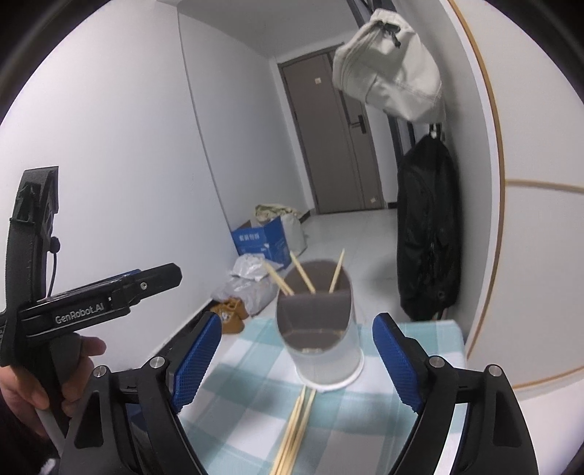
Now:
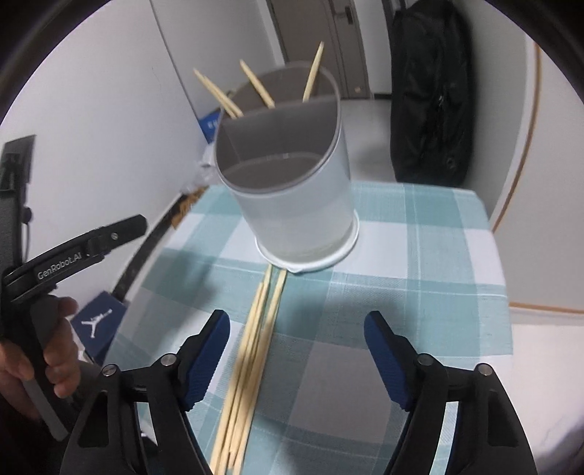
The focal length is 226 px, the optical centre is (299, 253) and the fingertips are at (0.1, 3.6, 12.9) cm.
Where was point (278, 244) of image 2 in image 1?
[311, 375]
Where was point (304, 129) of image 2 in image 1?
[331, 310]
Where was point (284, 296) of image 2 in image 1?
[314, 406]
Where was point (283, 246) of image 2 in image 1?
[314, 376]
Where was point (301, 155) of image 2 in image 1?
[329, 331]
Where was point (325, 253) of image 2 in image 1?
[340, 380]
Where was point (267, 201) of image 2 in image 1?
[309, 358]
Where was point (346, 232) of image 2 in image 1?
[355, 366]
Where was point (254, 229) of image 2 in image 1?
[295, 362]
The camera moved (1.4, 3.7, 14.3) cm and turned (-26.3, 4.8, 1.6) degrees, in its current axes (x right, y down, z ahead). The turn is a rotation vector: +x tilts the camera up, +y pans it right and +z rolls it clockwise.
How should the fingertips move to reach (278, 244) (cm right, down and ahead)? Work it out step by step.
In image 1: (311, 375)
Lens distortion: too large to triangulate
Depth ≈ 20.0 cm
Right of the camera = (x − centre x) × depth ÷ focal length = (278 − 299) × 20.0 ÷ 226 = -1.9 cm
Down from the camera = (y − centre y) × depth ÷ focal length = (244 − 253) × 20.0 ÷ 226 = -0.8 cm
From the fingertips = (right, down, depth) − fingertips = (-1.9, -0.8, 20.0) − (0.1, 3.6, 12.9) = (-2.0, -4.4, 7.1) cm
Between the fingers? no
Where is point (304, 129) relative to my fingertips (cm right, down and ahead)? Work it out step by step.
In image 1: (331, 310)
Lens distortion: too large to triangulate
Depth ≈ 16.8 cm
Right of the camera ≈ 0.4 cm
Down from the camera ≈ -10.3 cm
From the fingertips = (right, down, depth) − fingertips = (0.4, -10.3, 16.8) − (0.1, 3.6, 12.9) = (0.3, -13.9, 3.9) cm
Between the fingers? no
